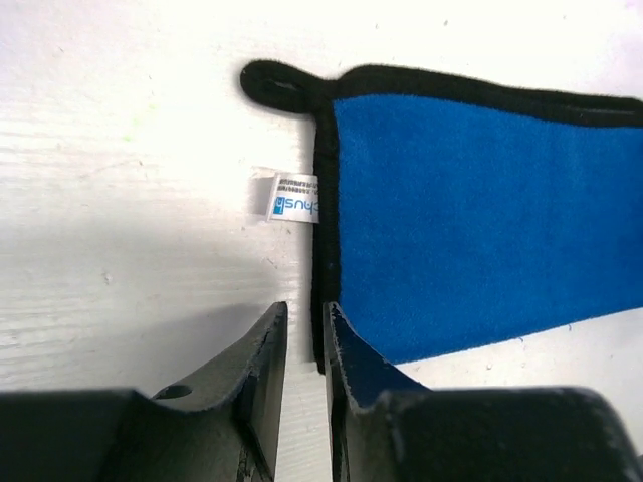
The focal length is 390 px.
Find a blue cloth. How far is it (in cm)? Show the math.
Pixel: (492, 223)
Edges: (488, 108), (488, 342)
Size in the image = 342 - 108 = 234 px
Actual size ~ 13.4 cm
Distance = focal length * actual size / size in the image = 390 * 13.4 / 234 = 22.3 cm
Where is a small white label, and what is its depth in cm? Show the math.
Pixel: (293, 201)
Edges: (270, 196), (317, 198)
Size in the image = sqrt((317 - 270)**2 + (198 - 196)**2) = 47 px
Actual size ~ 2.1 cm
Distance = focal length * actual size / size in the image = 390 * 2.1 / 47 = 17.4 cm
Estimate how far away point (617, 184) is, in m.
0.268
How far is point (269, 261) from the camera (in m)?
0.171
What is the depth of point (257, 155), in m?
0.165
